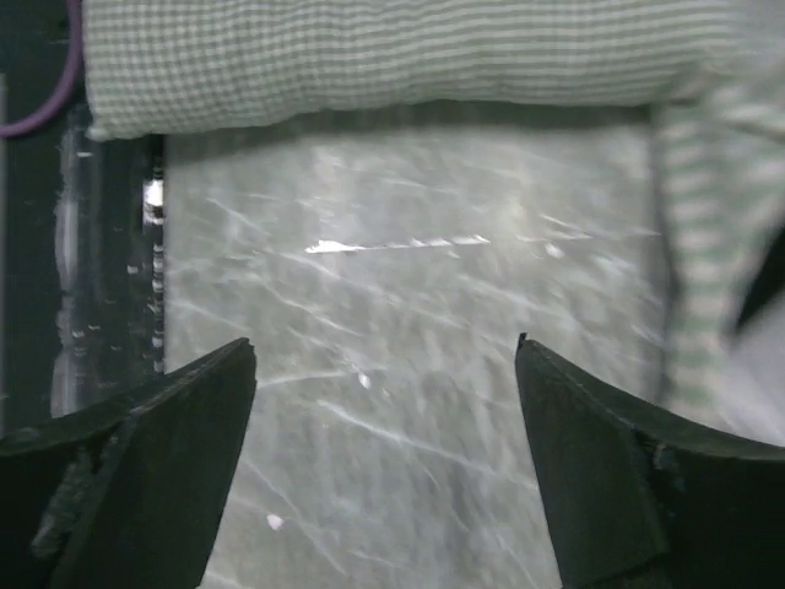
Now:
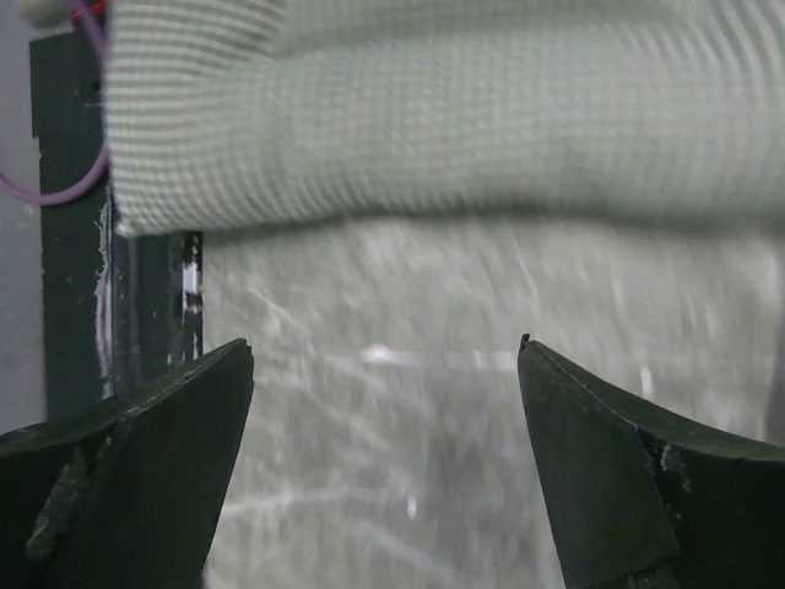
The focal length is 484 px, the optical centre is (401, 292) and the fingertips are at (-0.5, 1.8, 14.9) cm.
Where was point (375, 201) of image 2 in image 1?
[324, 103]
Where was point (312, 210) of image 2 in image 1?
[269, 112]
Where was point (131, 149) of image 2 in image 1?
[109, 48]
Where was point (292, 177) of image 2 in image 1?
[253, 80]
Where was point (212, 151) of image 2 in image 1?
[184, 49]
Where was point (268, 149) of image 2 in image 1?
[232, 48]
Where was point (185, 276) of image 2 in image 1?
[148, 191]
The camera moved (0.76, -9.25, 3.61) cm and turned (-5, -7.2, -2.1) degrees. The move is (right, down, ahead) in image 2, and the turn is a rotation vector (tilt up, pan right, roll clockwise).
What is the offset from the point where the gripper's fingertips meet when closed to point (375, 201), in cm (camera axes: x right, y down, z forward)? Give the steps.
In image 1: (324, 103)
Lens distortion: small
Corrected for the turn = (324, 103) rotated by (5, 7.2, 2.1) degrees = (392, 53)
Disparity in y = 53 - 201 = -148 px
Pixels from centre = 53 - 292 = -239 px
Depth = (focal length * move down - pixels from centre * move ahead) / disparity = (484 * (-9.25) - (-239) * 3.61) / (-148) = (-4477 - (-862.79)) / (-148) = -3614.21 / (-148) = 24.4 cm
Right of the camera = (x - centre x) * depth / focal length = (375 - 401) * 24.4 / 484 = -1.3 cm
Down from the camera = (y - centre y) * depth / focal length = (201 - 292) * 24.4 / 484 = -4.6 cm
Offset = (right, down, depth) - fingertips = (-1.3, -4.6, 24.4) - (-0.5, 1.8, 14.9) = (-0.8, -6.4, 9.5) cm
Between the fingers? no
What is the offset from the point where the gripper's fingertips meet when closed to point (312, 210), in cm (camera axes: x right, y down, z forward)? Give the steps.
In image 1: (269, 112)
Lens distortion: small
Corrected for the turn = (269, 112) rotated by (5, 7.2, 2.1) degrees = (336, 64)
Disparity in y = 64 - 210 = -146 px
Pixels from centre = 64 - 292 = -228 px
Depth = (focal length * move down - pixels from centre * move ahead) / disparity = (484 * (-9.25) - (-228) * 3.61) / (-146) = (-4477 - (-823.08)) / (-146) = -3653.92 / (-146) = 25.0 cm
Right of the camera = (x - centre x) * depth / focal length = (312 - 401) * 25.0 / 484 = -4.6 cm
Down from the camera = (y - centre y) * depth / focal length = (210 - 292) * 25.0 / 484 = -4.2 cm
Offset = (right, down, depth) - fingertips = (-4.6, -4.2, 25.0) - (-0.5, 1.8, 14.9) = (-4.1, -6.0, 10.1) cm
Between the fingers? no
